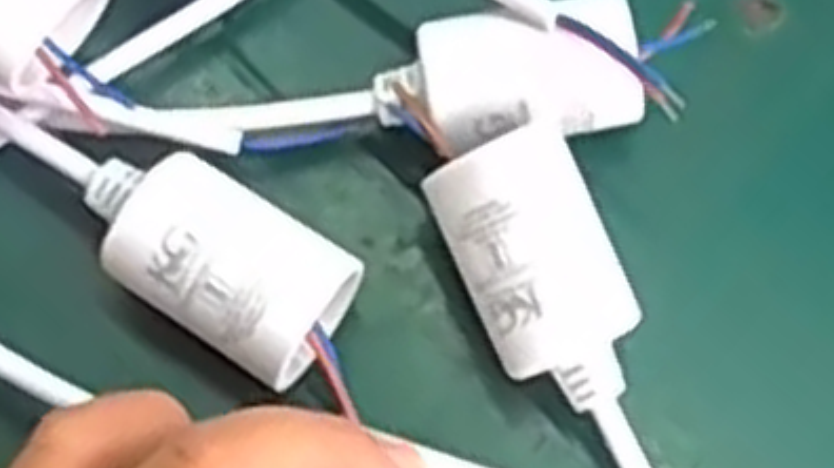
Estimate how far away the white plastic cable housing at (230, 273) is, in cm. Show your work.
Endpoints: (123, 196), (334, 336)
Actual span: about 4.9 cm
Span in the image = sqrt((334 - 123)^2 + (336 - 196)^2) = 253 px
Focal length: about 1560 px
Distance from the camera = focal length * actual span / span in the image = 1560 * 4.9 / 253 = 30.2 cm
